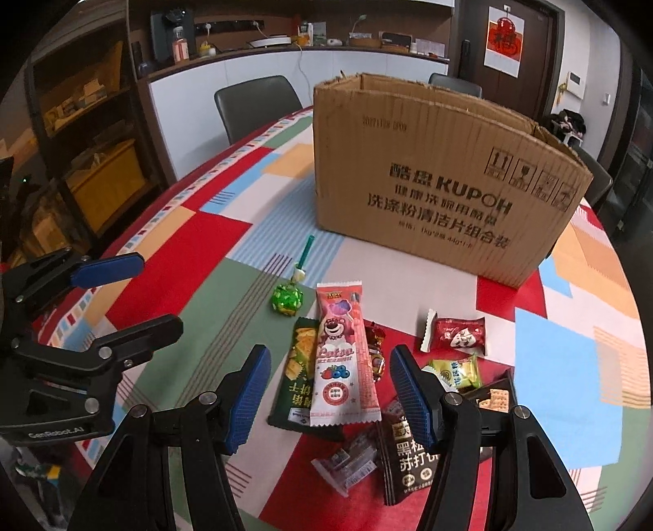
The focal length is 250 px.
[request] How far does the point at [398, 409] lie from the point of view of this shot? Give it in cm. A rough figure will do. Digits only.
[reply] 15
[request] Which is the closer of the two, the black cracker packet at [412, 461] or the yellow-green packet at [454, 371]?
[reply] black cracker packet
[request] From the camera, how far is the green cracker packet at [296, 367]? Give it in cm. A rough figure will do. Digits only.
[reply] 17
[request] Guess how far the green foil lollipop at [287, 300] is from the lens. Give it in cm. A rough figure will do. Digits only.
[reply] 19
[request] What's the spatial distance between the pink Lotso lollipop packet at [340, 360] and the black cracker packet at [412, 461]? Give it in cm. A rough figure will do. Digits only.
[reply] 8
[request] Hey, which is nearer the camera, the red candy packet at [458, 335] or the point at [283, 68]?
[reply] red candy packet at [458, 335]
[request] Looking at this photo, is the point at [132, 331] or the pink Lotso lollipop packet at [340, 360] farther from where the picture was taken?
[reply] pink Lotso lollipop packet at [340, 360]
[request] Between the green foil lollipop at [287, 300] and the yellow-green packet at [454, 371], how far is it? Give it in cm. A rough figure will do. Digits only.
[reply] 14
